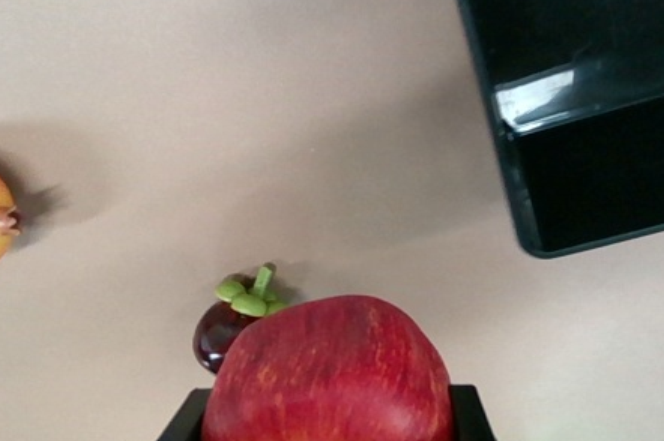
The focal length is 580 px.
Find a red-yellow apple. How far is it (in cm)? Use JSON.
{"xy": [328, 420], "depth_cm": 12.8}
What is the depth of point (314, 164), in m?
0.348
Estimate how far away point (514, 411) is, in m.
0.464
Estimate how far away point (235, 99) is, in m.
0.328
